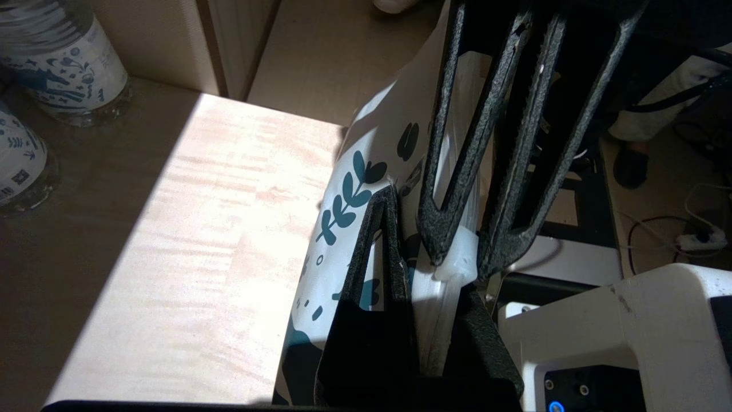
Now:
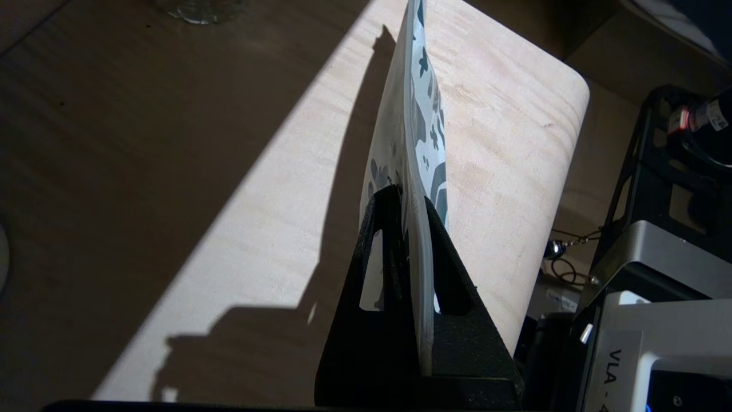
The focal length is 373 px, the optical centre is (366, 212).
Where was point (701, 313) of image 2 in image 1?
[548, 317]
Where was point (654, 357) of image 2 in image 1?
[533, 364]
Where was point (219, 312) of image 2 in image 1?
out of view
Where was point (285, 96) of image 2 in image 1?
[107, 255]
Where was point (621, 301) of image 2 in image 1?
[507, 314]
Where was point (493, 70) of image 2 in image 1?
[304, 162]
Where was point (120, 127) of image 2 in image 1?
out of view
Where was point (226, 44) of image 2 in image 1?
[45, 225]
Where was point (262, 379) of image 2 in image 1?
out of view
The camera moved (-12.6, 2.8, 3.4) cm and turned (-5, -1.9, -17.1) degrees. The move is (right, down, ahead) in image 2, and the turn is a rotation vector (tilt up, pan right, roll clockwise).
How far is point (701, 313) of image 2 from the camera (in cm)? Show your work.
Same point in image 1: (548, 317)
Lens distortion: small
Corrected for the turn = (548, 317) rotated by (5, 1.9, 17.1) degrees = (524, 334)
Shift in x = 524 − 701 = -177 px
Pixels from centre = 524 − 366 = 158 px
Depth = (focal length × move right − pixels from centre × move ahead) / shift = (373 × (-12.6) − 158 × 3.4) / (-177) = (-4699.8 − 537.2) / (-177) = -5237 / (-177) = 29.6 cm
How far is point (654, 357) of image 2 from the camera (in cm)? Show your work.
Same point in image 1: (533, 364)
Lens distortion: small
Corrected for the turn = (533, 364) rotated by (5, 1.9, 17.1) degrees = (495, 372)
Shift in x = 495 − 654 = -159 px
Pixels from centre = 495 − 366 = 129 px
Depth = (focal length × move right − pixels from centre × move ahead) / shift = (373 × (-12.6) − 129 × 3.4) / (-159) = (-4699.8 − 438.6) / (-159) = -5138.4 / (-159) = 32.3 cm
